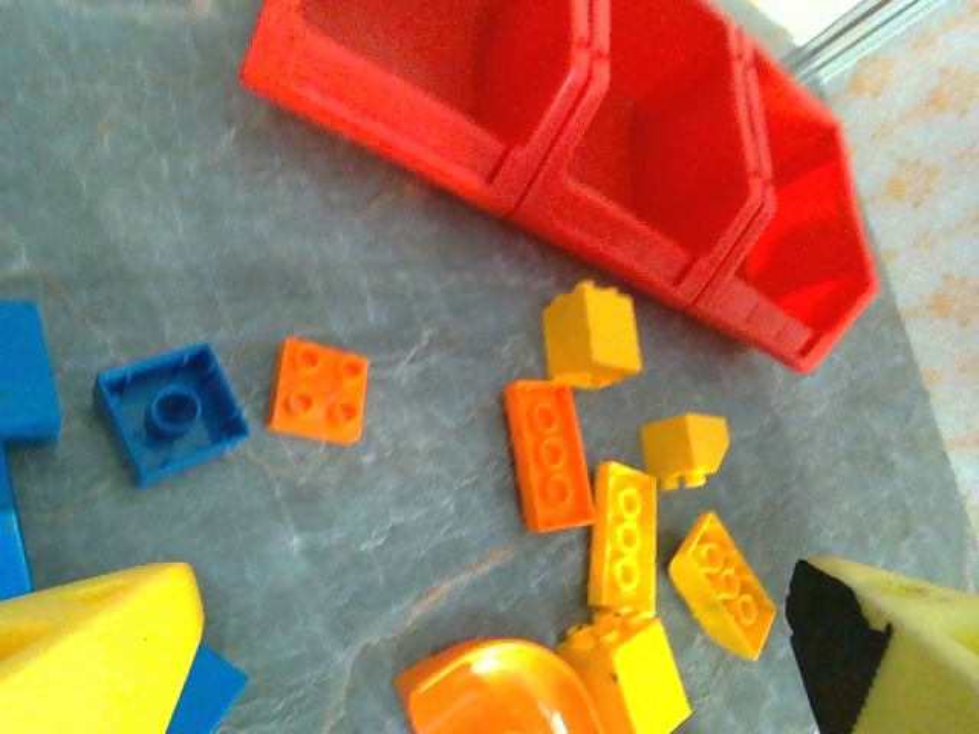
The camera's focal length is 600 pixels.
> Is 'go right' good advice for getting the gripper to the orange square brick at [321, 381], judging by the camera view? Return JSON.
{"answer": "no"}
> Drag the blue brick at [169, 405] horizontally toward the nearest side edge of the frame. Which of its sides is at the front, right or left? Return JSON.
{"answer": "left"}
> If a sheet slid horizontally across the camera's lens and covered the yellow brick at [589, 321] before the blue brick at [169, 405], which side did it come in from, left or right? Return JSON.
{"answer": "right"}
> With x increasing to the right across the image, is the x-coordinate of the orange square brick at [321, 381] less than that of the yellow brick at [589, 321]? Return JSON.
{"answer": "yes"}
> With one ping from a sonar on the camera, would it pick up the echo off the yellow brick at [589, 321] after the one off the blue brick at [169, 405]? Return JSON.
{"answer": "yes"}
